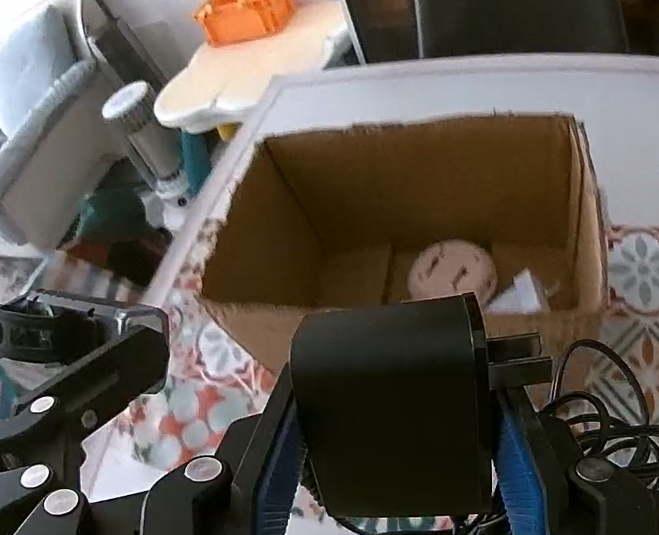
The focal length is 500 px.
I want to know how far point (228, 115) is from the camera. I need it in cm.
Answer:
about 127.1 cm
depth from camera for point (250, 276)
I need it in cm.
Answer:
about 34.8 cm
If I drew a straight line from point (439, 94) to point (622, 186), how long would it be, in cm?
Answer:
about 26.4 cm
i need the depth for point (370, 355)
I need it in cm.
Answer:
about 9.8 cm
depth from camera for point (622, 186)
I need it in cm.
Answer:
about 41.0 cm
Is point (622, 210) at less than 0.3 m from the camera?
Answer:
nope
